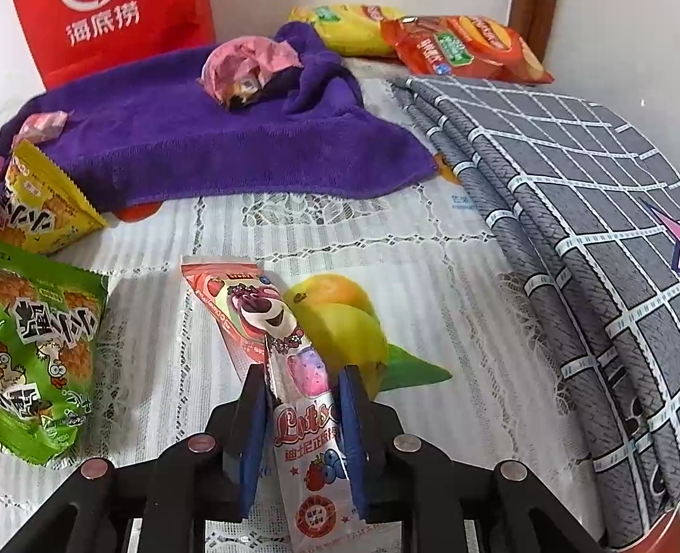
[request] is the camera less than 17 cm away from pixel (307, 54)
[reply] Nope.
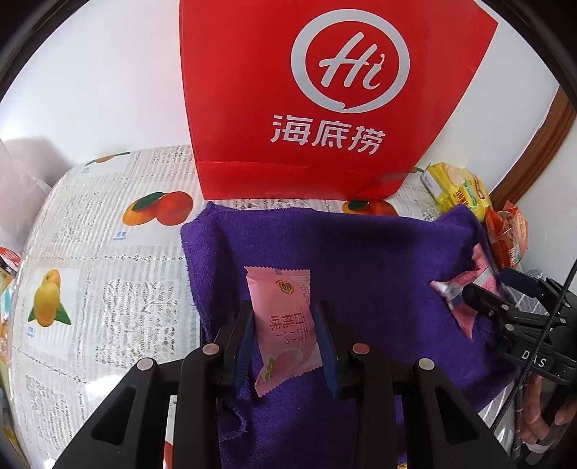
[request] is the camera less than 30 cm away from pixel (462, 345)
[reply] Yep.
